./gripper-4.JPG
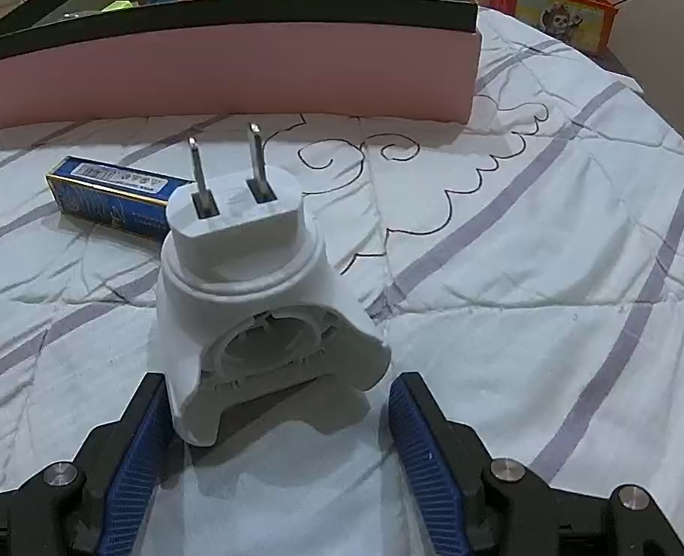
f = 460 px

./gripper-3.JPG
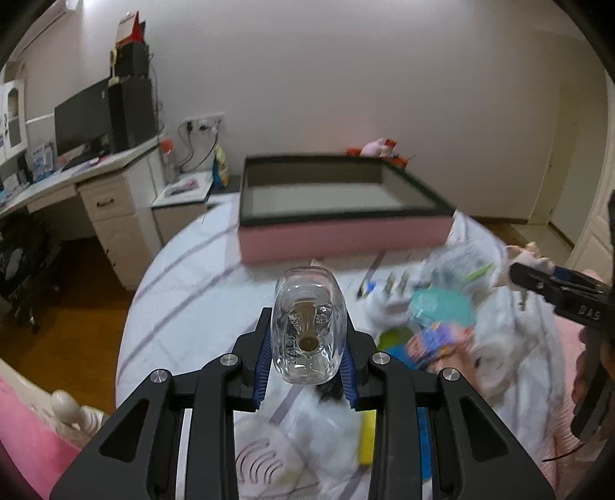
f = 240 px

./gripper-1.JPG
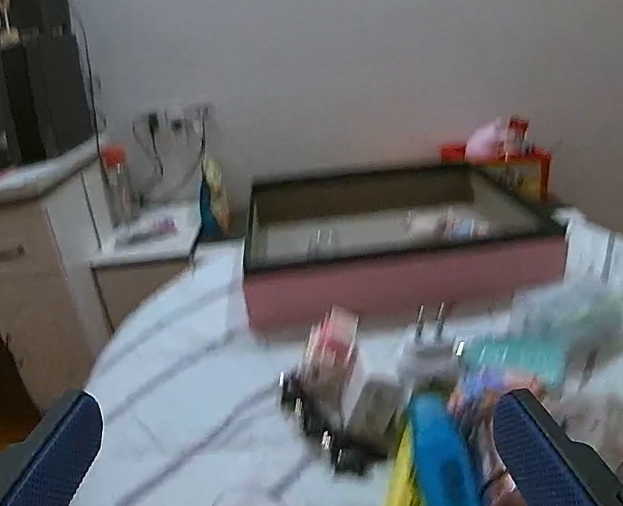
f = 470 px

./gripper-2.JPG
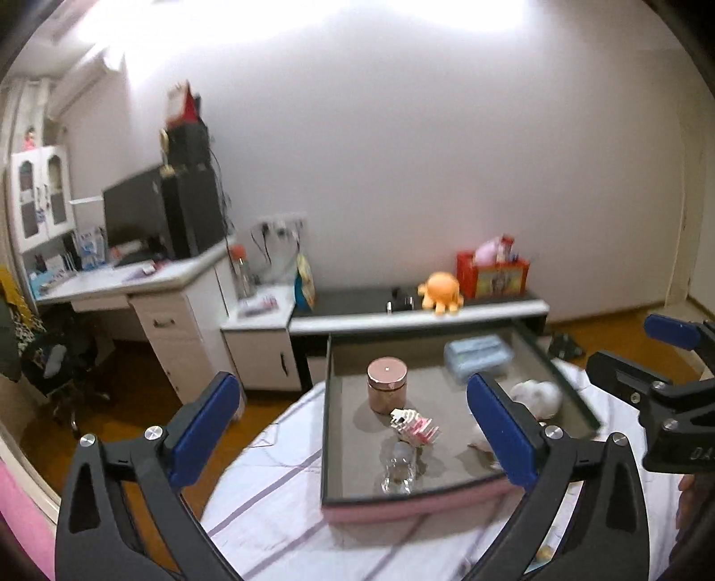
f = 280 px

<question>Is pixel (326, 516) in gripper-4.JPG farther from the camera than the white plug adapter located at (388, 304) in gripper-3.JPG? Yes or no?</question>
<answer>No.</answer>
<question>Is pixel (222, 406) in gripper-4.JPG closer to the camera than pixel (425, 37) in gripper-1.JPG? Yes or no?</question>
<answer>Yes.</answer>
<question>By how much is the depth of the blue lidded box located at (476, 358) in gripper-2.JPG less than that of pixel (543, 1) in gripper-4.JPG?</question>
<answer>587 millimeters.</answer>
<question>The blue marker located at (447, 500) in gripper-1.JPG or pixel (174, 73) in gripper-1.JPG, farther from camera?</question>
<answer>Pixel (174, 73) in gripper-1.JPG.</answer>
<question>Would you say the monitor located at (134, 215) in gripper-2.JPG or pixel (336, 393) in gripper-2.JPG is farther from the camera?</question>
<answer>The monitor located at (134, 215) in gripper-2.JPG.</answer>
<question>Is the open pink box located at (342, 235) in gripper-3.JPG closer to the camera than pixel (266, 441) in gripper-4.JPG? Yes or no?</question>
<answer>No.</answer>
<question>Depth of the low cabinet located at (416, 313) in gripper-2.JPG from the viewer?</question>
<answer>1093 millimeters.</answer>
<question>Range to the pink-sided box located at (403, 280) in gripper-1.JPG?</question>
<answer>365 millimeters.</answer>
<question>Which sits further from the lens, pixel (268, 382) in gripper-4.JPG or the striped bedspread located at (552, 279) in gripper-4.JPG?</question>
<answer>The striped bedspread located at (552, 279) in gripper-4.JPG.</answer>
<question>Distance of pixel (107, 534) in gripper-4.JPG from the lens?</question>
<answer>60 millimeters.</answer>
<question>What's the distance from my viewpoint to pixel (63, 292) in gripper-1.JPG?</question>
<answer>1076 millimeters.</answer>
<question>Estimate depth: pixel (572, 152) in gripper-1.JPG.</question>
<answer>1544 millimeters.</answer>
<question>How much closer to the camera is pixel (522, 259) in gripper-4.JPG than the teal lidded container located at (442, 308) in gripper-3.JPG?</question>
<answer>30 millimeters.</answer>
